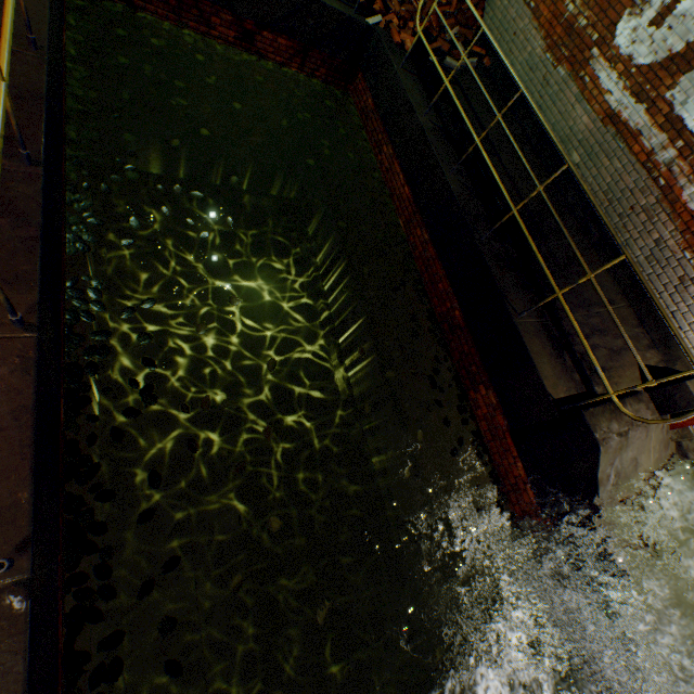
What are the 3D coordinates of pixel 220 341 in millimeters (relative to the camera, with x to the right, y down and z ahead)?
(-2866, -135, 7871)

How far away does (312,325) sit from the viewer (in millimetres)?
8586

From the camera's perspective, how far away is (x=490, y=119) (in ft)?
21.2

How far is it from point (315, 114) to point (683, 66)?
6.17 metres

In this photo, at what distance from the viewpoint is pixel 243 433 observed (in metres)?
7.27

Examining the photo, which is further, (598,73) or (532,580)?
(598,73)

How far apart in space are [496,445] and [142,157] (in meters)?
8.92

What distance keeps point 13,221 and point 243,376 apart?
226 inches

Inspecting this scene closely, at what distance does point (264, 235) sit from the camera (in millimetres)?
9352

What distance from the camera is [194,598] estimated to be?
18.3 feet

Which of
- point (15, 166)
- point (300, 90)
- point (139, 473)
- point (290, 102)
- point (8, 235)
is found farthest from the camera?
point (290, 102)

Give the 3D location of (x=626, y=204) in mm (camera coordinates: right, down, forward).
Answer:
(4240, -2165, 5270)

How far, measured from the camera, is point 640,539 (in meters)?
3.90

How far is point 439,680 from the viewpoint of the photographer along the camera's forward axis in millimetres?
6070

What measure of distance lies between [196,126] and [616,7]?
7480 millimetres

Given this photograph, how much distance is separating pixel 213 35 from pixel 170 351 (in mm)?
5659

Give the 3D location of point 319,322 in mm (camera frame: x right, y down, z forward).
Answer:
(-687, -606, 8625)

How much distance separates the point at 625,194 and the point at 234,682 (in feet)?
32.0

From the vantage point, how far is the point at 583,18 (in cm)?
561

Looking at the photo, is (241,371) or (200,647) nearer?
(200,647)

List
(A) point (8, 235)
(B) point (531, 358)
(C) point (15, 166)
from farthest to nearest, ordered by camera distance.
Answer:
(B) point (531, 358)
(C) point (15, 166)
(A) point (8, 235)

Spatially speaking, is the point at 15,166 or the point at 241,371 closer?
the point at 15,166

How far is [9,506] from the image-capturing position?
168 cm
